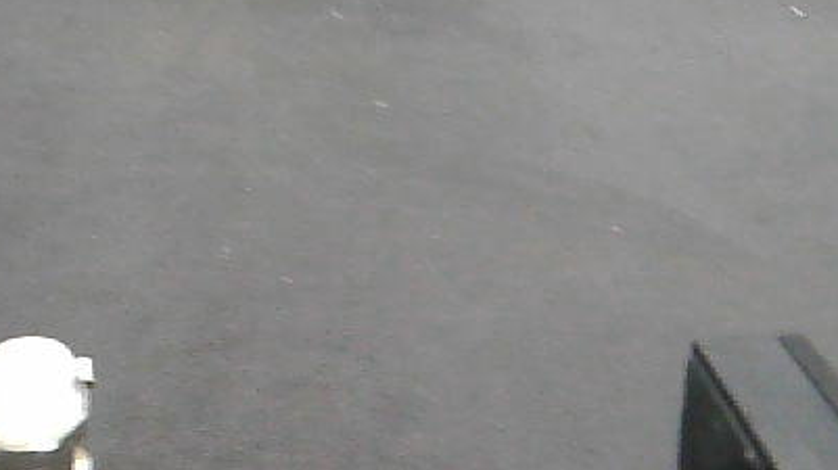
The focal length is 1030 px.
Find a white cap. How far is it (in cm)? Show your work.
Pixel: (30, 385)
Opposite edges: (31, 337), (31, 450)
Size in pixels = 450 - 337 = 113 px
Real size ≈ 4.2 cm
Depth = focal length · real size / size in pixels = 1030 · 4.2 / 113 = 38.3 cm
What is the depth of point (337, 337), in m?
0.523
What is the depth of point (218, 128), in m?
0.652
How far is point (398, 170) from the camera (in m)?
0.641
